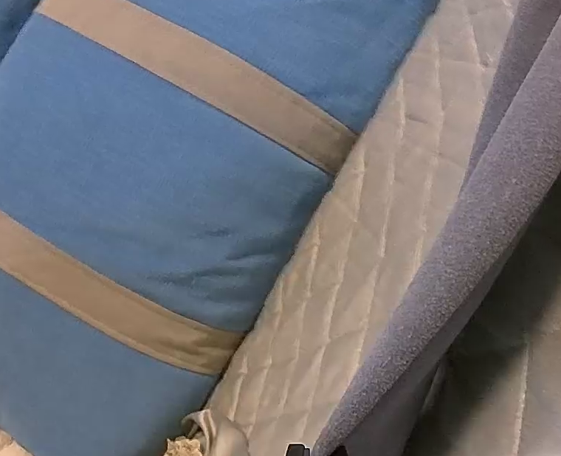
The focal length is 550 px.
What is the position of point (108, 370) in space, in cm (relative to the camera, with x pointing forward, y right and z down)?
(44.3, -14.9, 11.7)

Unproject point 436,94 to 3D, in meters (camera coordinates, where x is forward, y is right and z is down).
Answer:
(0.346, 0.101, -0.091)

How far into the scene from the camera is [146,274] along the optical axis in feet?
1.428

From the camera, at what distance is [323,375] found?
1.080 feet

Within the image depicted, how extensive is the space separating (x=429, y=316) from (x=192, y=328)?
340 millimetres

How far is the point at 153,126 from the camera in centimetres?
42.5

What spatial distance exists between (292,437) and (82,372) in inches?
8.51

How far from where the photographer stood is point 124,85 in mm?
426

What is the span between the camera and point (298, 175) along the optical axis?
436 millimetres

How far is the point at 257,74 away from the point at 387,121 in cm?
10.5

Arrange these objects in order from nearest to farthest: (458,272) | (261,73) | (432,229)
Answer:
(458,272) < (432,229) < (261,73)

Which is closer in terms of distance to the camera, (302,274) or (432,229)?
(432,229)

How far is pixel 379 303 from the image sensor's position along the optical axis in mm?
308

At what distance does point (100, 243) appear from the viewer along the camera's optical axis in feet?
1.426

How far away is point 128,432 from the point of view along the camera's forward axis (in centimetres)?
44.7

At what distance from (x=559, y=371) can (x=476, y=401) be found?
42 mm

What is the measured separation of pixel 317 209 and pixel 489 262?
0.318 meters

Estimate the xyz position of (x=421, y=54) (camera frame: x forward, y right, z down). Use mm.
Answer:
(387, 102, -133)

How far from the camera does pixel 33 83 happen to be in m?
0.444

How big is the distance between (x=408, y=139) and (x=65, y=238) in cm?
28.4

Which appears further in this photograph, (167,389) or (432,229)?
(167,389)

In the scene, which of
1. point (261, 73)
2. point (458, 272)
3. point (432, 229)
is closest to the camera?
point (458, 272)

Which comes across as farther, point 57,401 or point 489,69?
point 57,401
